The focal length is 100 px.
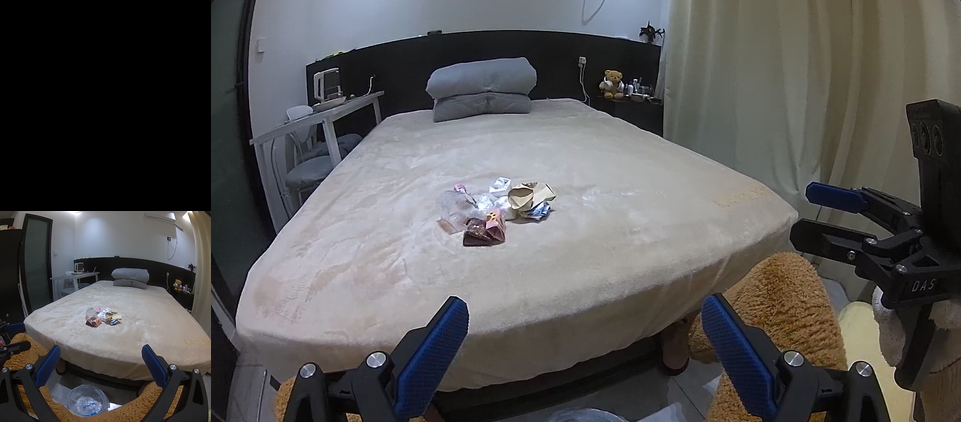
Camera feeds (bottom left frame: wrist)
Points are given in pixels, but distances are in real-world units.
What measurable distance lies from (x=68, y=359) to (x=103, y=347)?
24.0cm

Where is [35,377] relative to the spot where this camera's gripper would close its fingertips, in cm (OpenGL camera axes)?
(-5.4, -1.3, 7.0)

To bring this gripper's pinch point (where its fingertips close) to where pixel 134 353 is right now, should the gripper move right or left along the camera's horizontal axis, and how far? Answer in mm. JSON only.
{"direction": "right", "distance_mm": 138}

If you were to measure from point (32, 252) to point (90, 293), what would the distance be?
1288mm

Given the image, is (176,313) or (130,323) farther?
(176,313)

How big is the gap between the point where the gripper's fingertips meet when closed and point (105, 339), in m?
0.363

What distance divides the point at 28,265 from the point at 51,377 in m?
1.617

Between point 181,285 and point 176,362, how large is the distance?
2.065m

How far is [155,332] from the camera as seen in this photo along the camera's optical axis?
51.0cm

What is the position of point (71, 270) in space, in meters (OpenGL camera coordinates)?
(-0.847, 1.188, -2.246)

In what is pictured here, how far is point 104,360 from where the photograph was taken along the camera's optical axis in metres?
0.430

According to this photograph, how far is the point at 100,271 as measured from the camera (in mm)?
2168

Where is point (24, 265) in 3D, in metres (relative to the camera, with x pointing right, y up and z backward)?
(-1.236, 0.808, -1.015)

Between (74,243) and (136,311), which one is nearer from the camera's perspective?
(136,311)

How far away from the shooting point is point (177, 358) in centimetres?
35.3

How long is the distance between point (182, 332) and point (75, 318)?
71.4 centimetres

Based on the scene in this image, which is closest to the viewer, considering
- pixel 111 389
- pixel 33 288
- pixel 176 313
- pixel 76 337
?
pixel 76 337

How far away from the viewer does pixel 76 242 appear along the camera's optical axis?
2.017m

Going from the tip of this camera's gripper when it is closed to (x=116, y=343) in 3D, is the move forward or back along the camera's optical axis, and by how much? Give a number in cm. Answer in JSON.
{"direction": "forward", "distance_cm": 33.4}

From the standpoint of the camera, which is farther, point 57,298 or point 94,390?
point 57,298

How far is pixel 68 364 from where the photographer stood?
73.6cm

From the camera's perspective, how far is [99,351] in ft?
1.448

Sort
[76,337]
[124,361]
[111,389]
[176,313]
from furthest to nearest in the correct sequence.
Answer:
[176,313], [111,389], [76,337], [124,361]

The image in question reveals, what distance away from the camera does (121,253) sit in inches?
74.78

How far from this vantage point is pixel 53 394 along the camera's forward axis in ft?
1.759

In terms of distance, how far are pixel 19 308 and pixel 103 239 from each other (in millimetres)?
2239

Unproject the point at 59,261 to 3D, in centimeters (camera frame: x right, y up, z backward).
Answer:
(-97.6, 119.6, -174.0)
